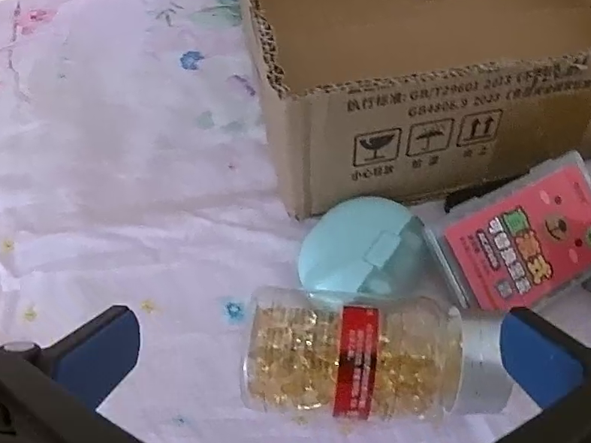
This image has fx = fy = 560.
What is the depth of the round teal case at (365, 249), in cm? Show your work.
Physical size ≈ 5.3 cm
Endpoints: (297, 258), (426, 242)
Apparent size = √((426 - 297)² + (258 - 242)²) = 130 px
Depth = focal length × physical size / apparent size = 560 × 5.3 / 130 = 22.8 cm
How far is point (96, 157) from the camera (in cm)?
27.8
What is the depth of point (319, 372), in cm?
17.1
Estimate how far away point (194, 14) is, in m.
0.37
